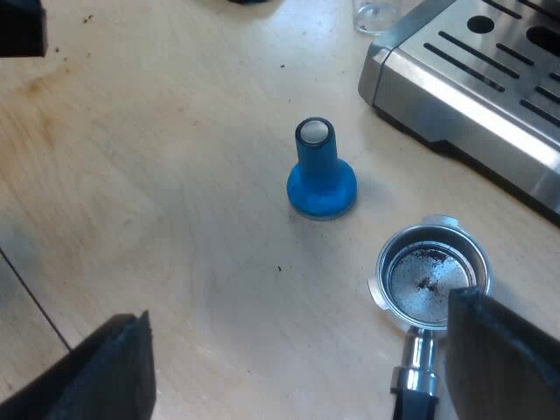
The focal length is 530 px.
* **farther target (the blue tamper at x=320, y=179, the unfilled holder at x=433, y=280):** blue tamper
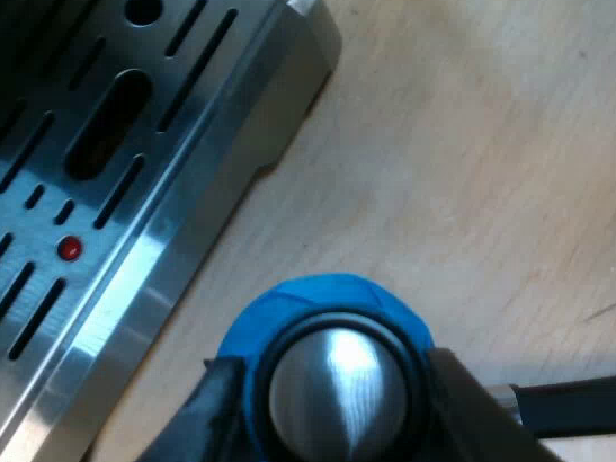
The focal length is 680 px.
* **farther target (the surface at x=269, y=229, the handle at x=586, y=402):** surface at x=269, y=229
